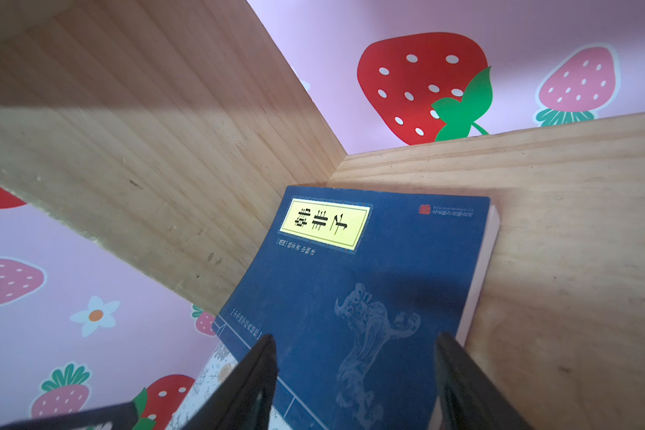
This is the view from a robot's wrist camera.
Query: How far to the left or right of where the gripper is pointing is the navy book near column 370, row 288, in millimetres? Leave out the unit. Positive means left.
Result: -10
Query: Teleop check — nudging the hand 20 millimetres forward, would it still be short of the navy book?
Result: yes
